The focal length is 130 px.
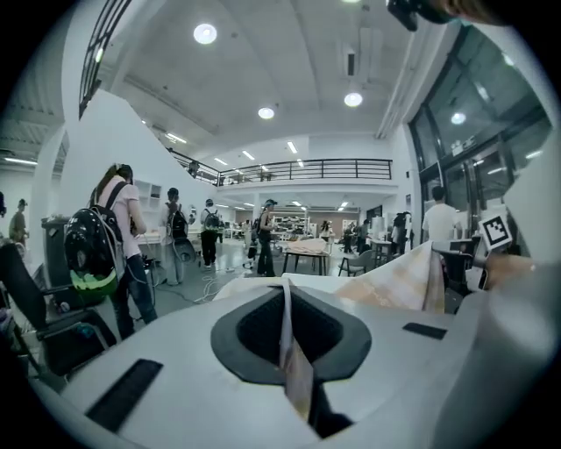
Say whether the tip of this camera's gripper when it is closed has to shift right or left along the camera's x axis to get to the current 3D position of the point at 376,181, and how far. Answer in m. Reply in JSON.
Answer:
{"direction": "right", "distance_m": 3.152}

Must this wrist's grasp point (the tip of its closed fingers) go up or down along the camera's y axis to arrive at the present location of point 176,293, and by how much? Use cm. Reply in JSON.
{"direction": "down", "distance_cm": 105.0}

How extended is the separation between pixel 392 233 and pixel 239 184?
19.291 ft

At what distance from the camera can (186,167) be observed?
15.165ft

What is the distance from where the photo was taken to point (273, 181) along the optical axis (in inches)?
195.15

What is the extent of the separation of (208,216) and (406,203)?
5.427m

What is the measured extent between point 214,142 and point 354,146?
6814mm

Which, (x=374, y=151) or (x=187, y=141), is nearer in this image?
(x=374, y=151)

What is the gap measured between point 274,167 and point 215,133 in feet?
12.653

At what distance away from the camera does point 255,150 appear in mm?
6928

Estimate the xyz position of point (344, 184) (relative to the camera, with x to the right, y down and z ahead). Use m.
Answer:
(2.115, -1.288, 4.221)

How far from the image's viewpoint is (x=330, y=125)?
4338 millimetres

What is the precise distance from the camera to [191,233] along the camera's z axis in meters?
3.195

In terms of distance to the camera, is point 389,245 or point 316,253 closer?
point 316,253

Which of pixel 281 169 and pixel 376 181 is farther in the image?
pixel 281 169

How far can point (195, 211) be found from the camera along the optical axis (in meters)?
3.674

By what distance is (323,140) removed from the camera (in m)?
4.758

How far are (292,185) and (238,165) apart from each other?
5.655 m

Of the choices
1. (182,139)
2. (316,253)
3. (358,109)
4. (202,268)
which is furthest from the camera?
(182,139)

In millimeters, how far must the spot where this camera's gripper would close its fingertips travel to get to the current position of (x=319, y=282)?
884

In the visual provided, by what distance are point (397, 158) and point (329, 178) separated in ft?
8.296

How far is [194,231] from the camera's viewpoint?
329.3 cm

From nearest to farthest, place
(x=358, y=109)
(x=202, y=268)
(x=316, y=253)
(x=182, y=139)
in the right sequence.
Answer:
1. (x=316, y=253)
2. (x=202, y=268)
3. (x=358, y=109)
4. (x=182, y=139)

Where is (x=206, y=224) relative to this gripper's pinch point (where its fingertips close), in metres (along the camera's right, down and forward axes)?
(-1.799, 0.016, 2.710)

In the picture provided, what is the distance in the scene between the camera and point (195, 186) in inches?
139.70

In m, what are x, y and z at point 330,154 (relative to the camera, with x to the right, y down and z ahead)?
(1.807, -2.613, 4.656)

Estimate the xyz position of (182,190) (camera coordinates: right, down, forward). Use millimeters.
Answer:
(-2792, -868, 3100)
